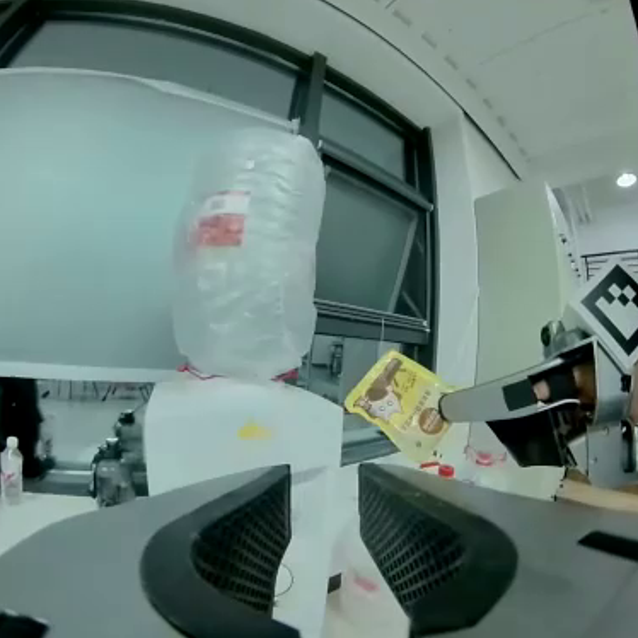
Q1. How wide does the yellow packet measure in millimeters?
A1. 90

